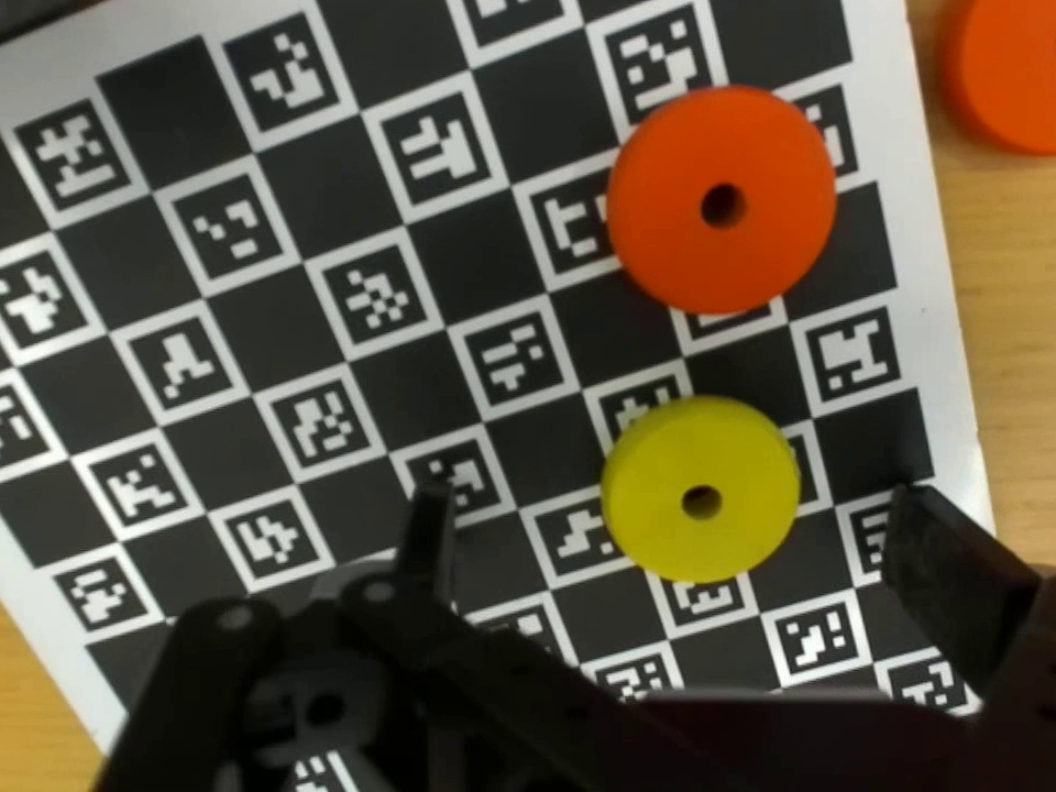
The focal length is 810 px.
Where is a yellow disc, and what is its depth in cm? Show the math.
Pixel: (693, 452)
Opposite edges: (601, 489), (801, 489)
Apparent size = 801 − 601 = 200 px
Actual size ≈ 3.7 cm
Depth = focal length × actual size ÷ apparent size = 810 × 3.7 ÷ 200 = 15.0 cm
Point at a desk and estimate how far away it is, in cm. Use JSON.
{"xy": [1034, 286], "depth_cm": 15.2}
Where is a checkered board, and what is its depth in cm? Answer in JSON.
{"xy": [285, 320], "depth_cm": 15.0}
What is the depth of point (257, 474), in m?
0.161
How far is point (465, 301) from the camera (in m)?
0.149
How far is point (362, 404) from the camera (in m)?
0.156
